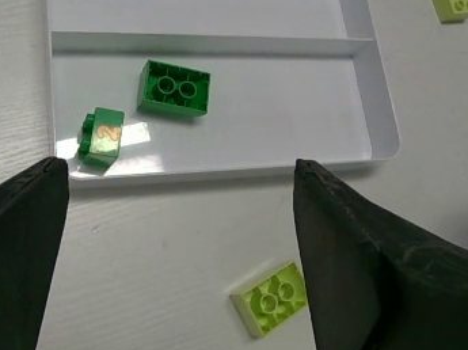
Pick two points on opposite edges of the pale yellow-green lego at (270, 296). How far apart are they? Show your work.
Actual size: about 3.2 cm
Edges: (261, 278), (283, 321)
Apparent size = sqrt((283 - 261)^2 + (321 - 278)^2) = 48 px
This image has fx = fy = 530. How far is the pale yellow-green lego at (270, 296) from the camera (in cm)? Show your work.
Depth = focal length * actual size / apparent size = 530 * 3.2 / 48 = 35.3 cm
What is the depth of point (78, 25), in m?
0.395
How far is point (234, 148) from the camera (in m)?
0.405
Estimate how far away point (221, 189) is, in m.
0.394
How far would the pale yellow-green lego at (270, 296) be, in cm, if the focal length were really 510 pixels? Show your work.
Depth = focal length * actual size / apparent size = 510 * 3.2 / 48 = 34.0 cm
